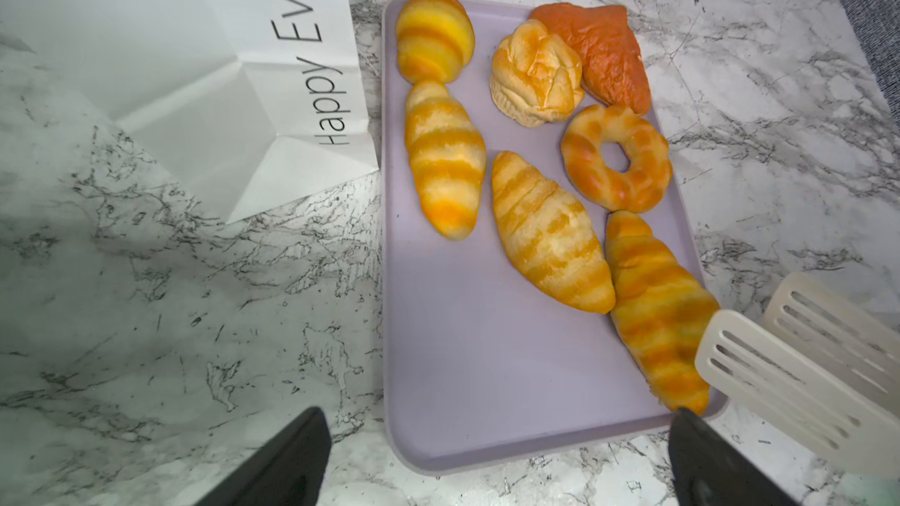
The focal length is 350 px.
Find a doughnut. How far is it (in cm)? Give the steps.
Location: (631, 191)
Edge pixels: (565, 132), (667, 183)
Apparent size = sqrt((667 - 565)^2 + (183 - 132)^2) = 114 px
True size: about 10.1 cm
Depth = focal length * true size / apparent size = 350 * 10.1 / 114 = 31.0 cm
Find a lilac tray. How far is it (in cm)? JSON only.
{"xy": [512, 378], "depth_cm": 25.1}
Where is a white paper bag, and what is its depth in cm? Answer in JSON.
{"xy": [186, 9], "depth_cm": 14.4}
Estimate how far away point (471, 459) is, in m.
0.226
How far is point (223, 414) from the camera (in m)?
0.210
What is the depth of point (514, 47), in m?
0.299
